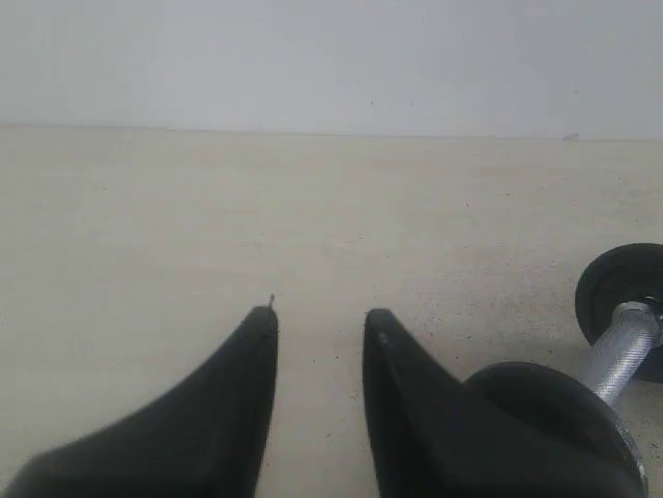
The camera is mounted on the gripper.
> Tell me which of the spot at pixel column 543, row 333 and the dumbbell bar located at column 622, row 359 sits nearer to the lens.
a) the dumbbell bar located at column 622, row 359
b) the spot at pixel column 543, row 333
a
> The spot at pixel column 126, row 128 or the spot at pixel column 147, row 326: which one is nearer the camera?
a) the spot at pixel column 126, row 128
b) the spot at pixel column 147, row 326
b
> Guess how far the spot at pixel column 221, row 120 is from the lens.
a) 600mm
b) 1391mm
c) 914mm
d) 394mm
a
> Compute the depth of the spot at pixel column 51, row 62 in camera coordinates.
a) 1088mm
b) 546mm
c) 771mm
b
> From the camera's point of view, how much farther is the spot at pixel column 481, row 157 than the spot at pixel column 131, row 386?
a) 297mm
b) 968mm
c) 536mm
a
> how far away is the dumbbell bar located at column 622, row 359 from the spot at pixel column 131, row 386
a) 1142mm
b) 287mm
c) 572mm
b
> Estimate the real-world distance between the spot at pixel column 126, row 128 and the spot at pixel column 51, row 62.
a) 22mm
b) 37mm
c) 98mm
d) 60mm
c
